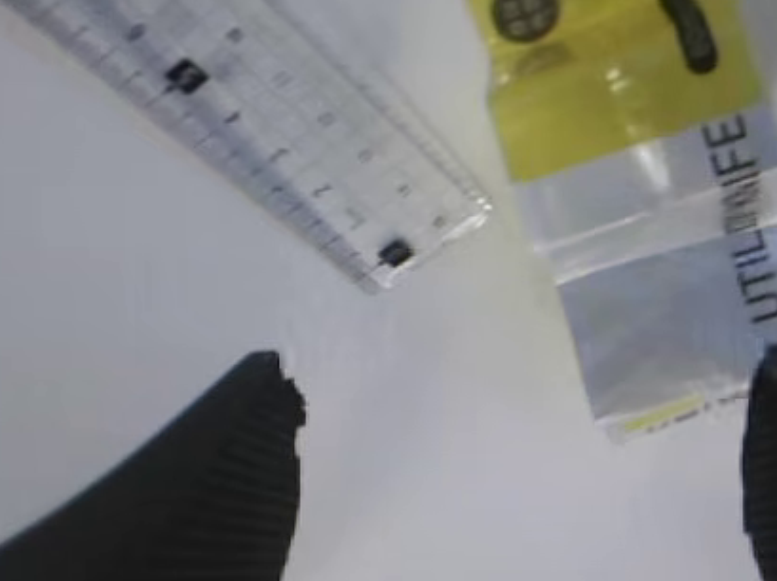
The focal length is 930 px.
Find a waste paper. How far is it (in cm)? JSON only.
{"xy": [635, 120], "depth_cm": 13.6}
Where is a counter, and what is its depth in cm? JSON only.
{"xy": [141, 312], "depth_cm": 17.5}
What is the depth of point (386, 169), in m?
0.165
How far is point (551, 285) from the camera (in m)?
0.183
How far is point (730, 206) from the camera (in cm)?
14.2
